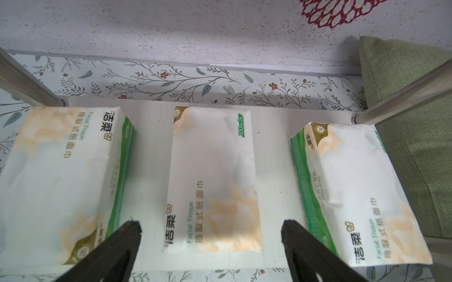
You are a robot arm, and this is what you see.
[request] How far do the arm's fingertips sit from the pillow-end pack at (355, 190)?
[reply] 0.144 m.
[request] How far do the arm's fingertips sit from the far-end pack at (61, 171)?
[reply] 0.142 m.
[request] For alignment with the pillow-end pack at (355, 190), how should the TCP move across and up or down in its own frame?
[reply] Right 0.133 m / down 0.021 m.
